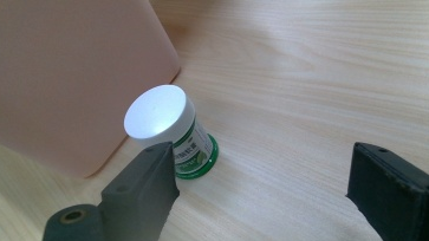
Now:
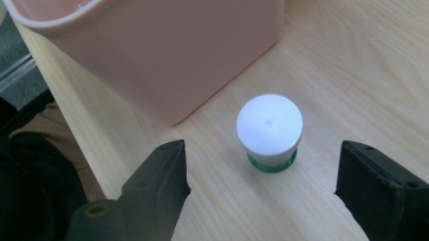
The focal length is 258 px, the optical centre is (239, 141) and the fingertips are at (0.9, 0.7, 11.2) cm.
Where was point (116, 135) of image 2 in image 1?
[35, 209]
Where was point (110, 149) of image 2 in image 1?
[27, 227]
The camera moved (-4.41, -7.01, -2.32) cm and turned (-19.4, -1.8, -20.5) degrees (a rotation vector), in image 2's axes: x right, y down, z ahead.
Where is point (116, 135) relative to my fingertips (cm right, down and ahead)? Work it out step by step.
Same point in image 1: (35, 209)
Lens distortion: small
With the camera's turn undone = (35, 209) rotated by (19.4, 1.8, 20.5) degrees = (49, 48)
Parallax in y = 48 − 135 = -87 px
Pixels from centre = 48 − 141 = -93 px
Depth = (focal length × move down − pixels from centre × move ahead) ÷ parallax = (258 × (-7.01) − (-93) × (-2.32)) ÷ (-87) = (-1808.58 − 215.76) ÷ (-87) = -2024.34 ÷ (-87) = 23.3 cm
Right of the camera = (x − centre x) × depth ÷ focal length = (116 − 239) × 23.3 ÷ 258 = -11.1 cm
Down from the camera = (y − centre y) × depth ÷ focal length = (135 − 141) × 23.3 ÷ 258 = -0.5 cm
From the fingertips = (right, down, depth) − fingertips = (-11.1, -0.5, 23.3) − (0.9, 0.7, 11.2) = (-12.0, -1.2, 12.1) cm
Between the fingers? no
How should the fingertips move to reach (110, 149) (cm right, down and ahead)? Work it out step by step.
Same point in image 1: (27, 227)
Lens distortion: small
With the camera's turn undone = (27, 227) rotated by (19.4, 1.8, 20.5) degrees = (40, 63)
Parallax in y = 63 − 149 = -86 px
Pixels from centre = 63 − 141 = -78 px
Depth = (focal length × move down − pixels from centre × move ahead) ÷ parallax = (258 × (-7.01) − (-78) × (-2.32)) ÷ (-86) = (-1808.58 − 180.96) ÷ (-86) = -1989.54 ÷ (-86) = 23.1 cm
Right of the camera = (x − centre x) × depth ÷ focal length = (110 − 239) × 23.1 ÷ 258 = -11.6 cm
Down from the camera = (y − centre y) × depth ÷ focal length = (149 − 141) × 23.1 ÷ 258 = 0.7 cm
From the fingertips = (right, down, depth) − fingertips = (-11.6, 0.7, 23.1) − (0.9, 0.7, 11.2) = (-12.5, 0.0, 11.9) cm
Between the fingers? no
